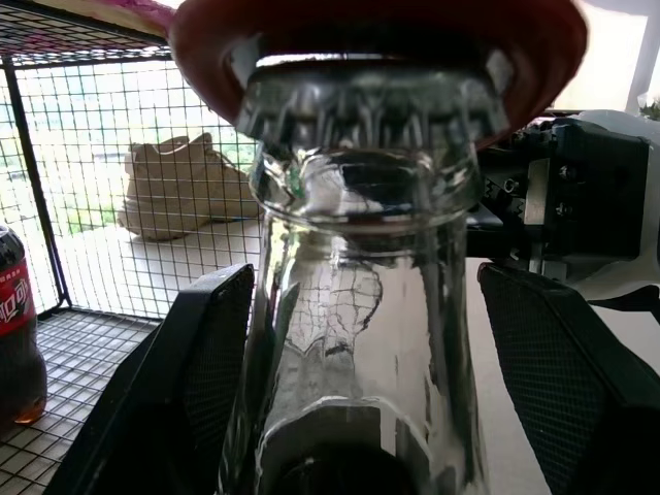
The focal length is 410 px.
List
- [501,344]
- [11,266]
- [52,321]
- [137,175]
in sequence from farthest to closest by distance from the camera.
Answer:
[137,175] → [52,321] → [11,266] → [501,344]

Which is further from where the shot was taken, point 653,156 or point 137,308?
point 137,308

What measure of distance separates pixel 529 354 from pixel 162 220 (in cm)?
51.2

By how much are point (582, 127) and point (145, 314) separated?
332mm

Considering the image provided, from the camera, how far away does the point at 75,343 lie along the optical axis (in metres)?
0.299

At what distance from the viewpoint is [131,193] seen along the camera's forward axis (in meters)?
0.510

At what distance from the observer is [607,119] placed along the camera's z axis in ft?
0.411

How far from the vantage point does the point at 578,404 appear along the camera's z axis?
0.203ft

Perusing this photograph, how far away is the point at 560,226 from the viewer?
4.82 inches

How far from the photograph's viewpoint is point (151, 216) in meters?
0.512

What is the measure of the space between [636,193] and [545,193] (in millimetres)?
30

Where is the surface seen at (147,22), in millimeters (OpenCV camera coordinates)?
(-81, -100, 178)

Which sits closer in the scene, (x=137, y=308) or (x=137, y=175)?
(x=137, y=308)

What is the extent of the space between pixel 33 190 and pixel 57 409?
0.616ft

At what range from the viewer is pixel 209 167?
550mm

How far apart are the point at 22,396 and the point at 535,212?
10.00 inches

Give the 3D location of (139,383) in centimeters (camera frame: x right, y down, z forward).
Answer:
(-2.9, 2.0, 6.0)

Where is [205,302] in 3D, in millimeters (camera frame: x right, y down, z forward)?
(-22, 10, 73)

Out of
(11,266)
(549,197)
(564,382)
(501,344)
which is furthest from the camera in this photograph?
(11,266)

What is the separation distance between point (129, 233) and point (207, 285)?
51.3 cm

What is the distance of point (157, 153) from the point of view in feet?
1.612

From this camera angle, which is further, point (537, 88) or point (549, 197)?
point (549, 197)

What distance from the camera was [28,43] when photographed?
214 mm
